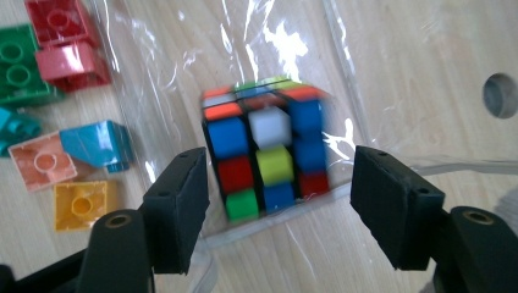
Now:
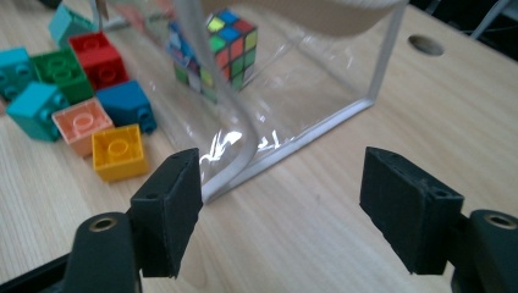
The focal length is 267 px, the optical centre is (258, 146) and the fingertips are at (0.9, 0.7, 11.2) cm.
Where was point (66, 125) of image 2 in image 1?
[25, 162]
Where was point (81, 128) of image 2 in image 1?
[42, 171]
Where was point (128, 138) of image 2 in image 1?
[94, 195]
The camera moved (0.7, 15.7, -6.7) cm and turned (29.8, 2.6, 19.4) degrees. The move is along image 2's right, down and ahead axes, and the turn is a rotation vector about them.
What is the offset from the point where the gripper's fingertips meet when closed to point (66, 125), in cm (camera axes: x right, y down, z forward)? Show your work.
In image 1: (25, 162)
Lens distortion: small
Corrected for the turn = (25, 162) rotated by (-29.8, -2.6, -19.4) degrees = (-21, 443)
Shift in y = 443 - 125 = 318 px
Pixels from centre = 443 - 146 = 297 px
Depth = (focal length × move down - pixels from centre × move ahead) / shift = (267 × 15.7 - 297 × (-6.7)) / 318 = (4191.9 - (-1989.9)) / 318 = 6181.8 / 318 = 19.4 cm
Right of the camera ≈ -14.1 cm
Down from the camera ≈ -1.6 cm
From the fingertips = (right, down, depth) - fingertips = (-14.1, -1.6, 19.4) - (0.9, 0.7, 11.2) = (-15.0, -2.3, 8.2) cm
Between the fingers? no
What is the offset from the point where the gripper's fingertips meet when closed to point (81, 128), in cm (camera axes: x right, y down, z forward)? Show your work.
In image 1: (42, 171)
Lens distortion: small
Corrected for the turn = (42, 171) rotated by (-29.8, -2.6, -19.4) degrees = (2, 449)
Shift in y = 449 - 128 = 321 px
Pixels from centre = 449 - 146 = 303 px
Depth = (focal length × move down - pixels from centre × move ahead) / shift = (267 × 15.7 - 303 × (-6.7)) / 321 = (4191.9 - (-2030.1)) / 321 = 6222 / 321 = 19.4 cm
Right of the camera = (x - centre x) × depth / focal length = (81 - 258) × 19.4 / 267 = -12.9 cm
Down from the camera = (y - centre y) × depth / focal length = (128 - 146) × 19.4 / 267 = -1.3 cm
From the fingertips = (right, down, depth) - fingertips = (-12.9, -1.3, 19.4) - (0.9, 0.7, 11.2) = (-13.8, -2.0, 8.2) cm
Between the fingers? no
